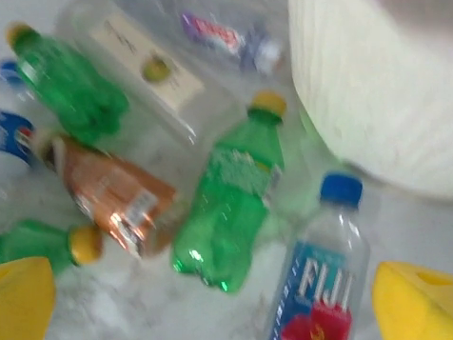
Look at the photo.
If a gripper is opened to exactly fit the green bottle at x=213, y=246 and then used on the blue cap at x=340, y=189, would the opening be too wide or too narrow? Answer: Too wide.
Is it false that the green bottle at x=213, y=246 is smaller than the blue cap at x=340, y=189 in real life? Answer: Yes.
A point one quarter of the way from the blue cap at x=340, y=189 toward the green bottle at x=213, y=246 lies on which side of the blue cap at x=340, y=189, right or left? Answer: Left.
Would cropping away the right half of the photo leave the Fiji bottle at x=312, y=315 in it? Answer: No.
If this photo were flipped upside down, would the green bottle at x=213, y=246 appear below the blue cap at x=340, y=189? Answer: No.
